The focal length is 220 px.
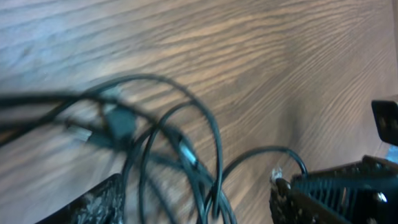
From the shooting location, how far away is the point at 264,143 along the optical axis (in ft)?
0.827

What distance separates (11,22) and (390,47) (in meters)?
0.751

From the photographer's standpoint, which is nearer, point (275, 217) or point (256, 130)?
point (275, 217)

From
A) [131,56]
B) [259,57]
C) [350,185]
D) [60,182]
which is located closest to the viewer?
[60,182]

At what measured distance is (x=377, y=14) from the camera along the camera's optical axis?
1.607ft

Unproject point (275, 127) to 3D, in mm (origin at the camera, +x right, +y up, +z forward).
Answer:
(90, -18, 264)

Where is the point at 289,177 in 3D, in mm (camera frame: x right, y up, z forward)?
(116, -84, 287)

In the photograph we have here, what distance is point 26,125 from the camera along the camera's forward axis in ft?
0.402

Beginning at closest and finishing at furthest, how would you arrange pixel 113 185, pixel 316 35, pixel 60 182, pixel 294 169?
pixel 113 185 → pixel 60 182 → pixel 294 169 → pixel 316 35

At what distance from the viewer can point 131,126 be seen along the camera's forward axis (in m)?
0.159

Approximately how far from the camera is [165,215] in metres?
0.178

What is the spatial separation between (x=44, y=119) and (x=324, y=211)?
14.2cm

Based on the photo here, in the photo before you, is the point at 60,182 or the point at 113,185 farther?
the point at 60,182

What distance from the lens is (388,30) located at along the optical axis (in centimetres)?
54.6

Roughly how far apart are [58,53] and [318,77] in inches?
12.83

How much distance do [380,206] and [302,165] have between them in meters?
0.134

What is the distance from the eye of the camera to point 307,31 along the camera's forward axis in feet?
1.000

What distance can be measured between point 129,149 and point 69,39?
0.079 metres

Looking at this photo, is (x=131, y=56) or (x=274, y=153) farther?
(x=274, y=153)

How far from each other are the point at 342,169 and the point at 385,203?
1.60 inches

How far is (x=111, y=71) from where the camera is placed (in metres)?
0.149

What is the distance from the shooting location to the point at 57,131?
0.432ft

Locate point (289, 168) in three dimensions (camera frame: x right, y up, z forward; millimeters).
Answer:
(115, -71, 286)
